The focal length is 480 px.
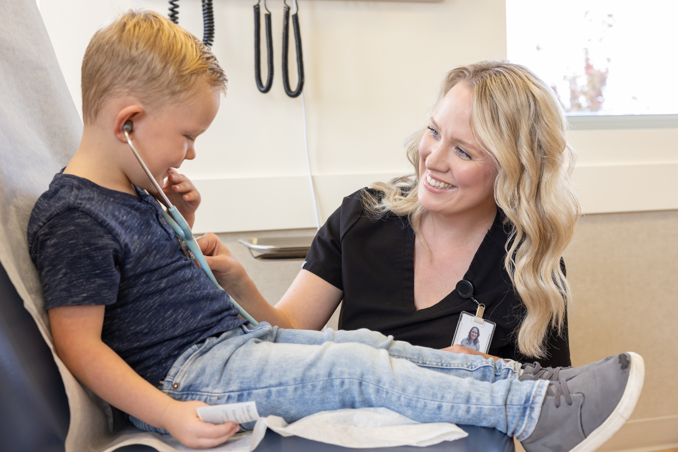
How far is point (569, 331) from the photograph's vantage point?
6.38 feet

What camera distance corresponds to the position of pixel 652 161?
1.93m

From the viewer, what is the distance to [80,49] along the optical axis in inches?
57.7

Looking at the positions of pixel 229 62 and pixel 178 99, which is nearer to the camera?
pixel 178 99

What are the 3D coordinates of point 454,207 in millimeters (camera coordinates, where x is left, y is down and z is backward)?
(-269, -43, -1119)

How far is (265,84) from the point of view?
5.17 feet

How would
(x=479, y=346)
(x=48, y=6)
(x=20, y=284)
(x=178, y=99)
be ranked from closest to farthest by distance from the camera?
(x=20, y=284) < (x=178, y=99) < (x=479, y=346) < (x=48, y=6)

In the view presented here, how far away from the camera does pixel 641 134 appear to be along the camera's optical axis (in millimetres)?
1915

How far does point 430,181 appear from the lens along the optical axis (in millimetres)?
1116

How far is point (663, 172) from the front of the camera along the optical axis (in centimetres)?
191

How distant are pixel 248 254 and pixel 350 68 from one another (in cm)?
72

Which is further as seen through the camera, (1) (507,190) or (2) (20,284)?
(1) (507,190)

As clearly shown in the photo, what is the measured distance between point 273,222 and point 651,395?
5.64 feet

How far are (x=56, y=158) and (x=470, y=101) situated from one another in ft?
2.82

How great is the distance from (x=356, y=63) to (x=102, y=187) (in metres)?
1.11

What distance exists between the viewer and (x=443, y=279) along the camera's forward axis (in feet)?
3.76

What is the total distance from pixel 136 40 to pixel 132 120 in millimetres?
122

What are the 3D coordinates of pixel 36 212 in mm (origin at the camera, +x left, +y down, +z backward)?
(426, -18, -678)

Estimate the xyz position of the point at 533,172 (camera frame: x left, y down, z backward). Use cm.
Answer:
(-46, -13, -113)

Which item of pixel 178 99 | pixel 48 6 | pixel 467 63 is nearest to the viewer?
pixel 178 99

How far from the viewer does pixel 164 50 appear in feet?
2.42

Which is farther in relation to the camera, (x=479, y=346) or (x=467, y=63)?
(x=467, y=63)

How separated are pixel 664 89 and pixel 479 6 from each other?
1011mm
